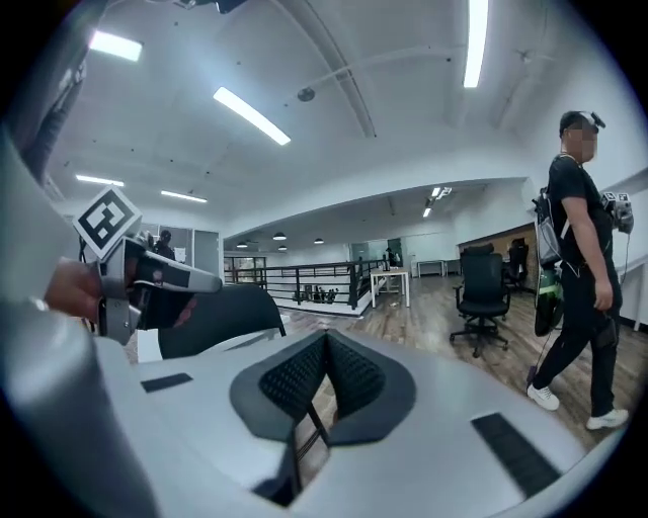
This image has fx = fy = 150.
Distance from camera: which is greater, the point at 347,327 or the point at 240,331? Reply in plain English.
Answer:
The point at 347,327 is the farther one.
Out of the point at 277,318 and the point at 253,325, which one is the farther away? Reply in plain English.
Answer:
The point at 277,318 is more distant.
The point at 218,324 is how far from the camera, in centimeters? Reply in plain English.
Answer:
Maybe 43.7 cm.
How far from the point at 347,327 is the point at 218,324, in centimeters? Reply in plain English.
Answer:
Estimated: 217.8 cm.
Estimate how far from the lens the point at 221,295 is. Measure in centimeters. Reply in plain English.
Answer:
Roughly 47.3 cm.
